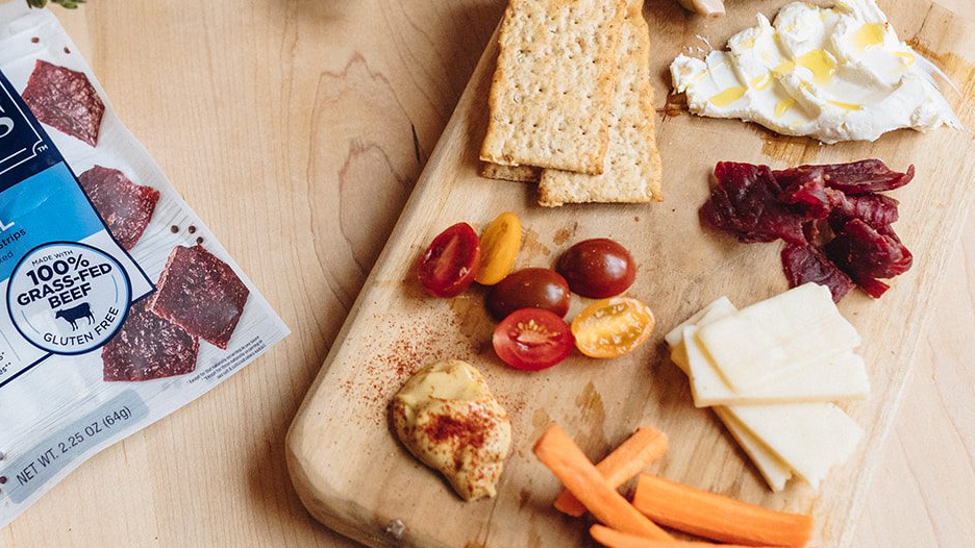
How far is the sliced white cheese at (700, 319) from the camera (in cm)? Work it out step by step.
Opposite edges: (664, 339), (731, 302)
Real size ≈ 2.7 cm
Size in pixels = √((731 − 664)² + (339 − 302)²) = 77 px
Focal length ≈ 1730 px
Depth = focal length × real size / size in pixels = 1730 × 2.7 / 77 = 60.7 cm
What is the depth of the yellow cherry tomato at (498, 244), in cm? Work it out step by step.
Opposite edges: (505, 211), (494, 285)
Real size ≈ 2.6 cm
Size in pixels = √((505 − 494)² + (285 − 211)²) = 75 px
Depth = focal length × real size / size in pixels = 1730 × 2.6 / 75 = 60.0 cm
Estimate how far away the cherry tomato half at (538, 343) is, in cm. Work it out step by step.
Opposite edges: (492, 339), (574, 339)
Real size ≈ 2.9 cm
Size in pixels = 574 − 492 = 82 px
Depth = focal length × real size / size in pixels = 1730 × 2.9 / 82 = 61.2 cm
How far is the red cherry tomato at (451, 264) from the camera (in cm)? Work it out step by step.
Opposite edges: (453, 224), (453, 296)
Real size ≈ 2.6 cm
Size in pixels = 296 − 224 = 72 px
Depth = focal length × real size / size in pixels = 1730 × 2.6 / 72 = 62.5 cm
